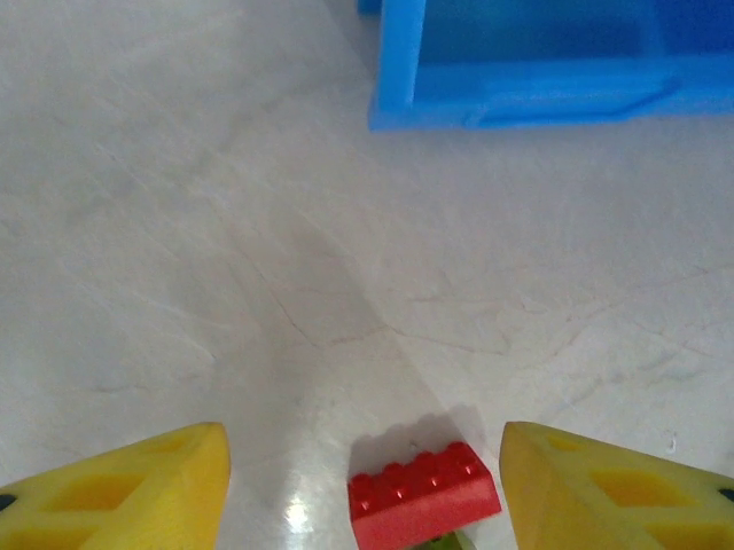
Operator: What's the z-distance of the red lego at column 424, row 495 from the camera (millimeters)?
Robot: ~191 mm.
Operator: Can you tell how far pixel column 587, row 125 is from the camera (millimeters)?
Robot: ~219 mm.
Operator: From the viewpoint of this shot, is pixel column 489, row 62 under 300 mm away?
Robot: Yes.
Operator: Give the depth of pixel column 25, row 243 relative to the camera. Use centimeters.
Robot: ~20.1 cm.
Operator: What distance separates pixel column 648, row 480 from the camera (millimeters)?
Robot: ~68 mm.
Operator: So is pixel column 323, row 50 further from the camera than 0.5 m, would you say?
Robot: No.
